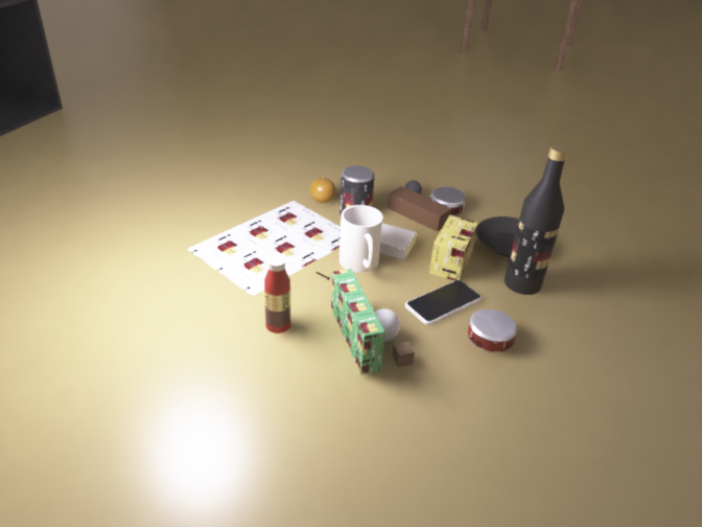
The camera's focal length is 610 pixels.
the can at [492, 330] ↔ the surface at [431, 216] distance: 1.3 feet
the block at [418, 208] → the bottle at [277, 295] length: 1.6 feet
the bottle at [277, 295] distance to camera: 3.4 feet
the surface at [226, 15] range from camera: 9.0 feet
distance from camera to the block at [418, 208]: 4.6 feet
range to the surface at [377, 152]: 5.6 feet
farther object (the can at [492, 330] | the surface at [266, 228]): the surface at [266, 228]
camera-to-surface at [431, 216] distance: 4.5 feet
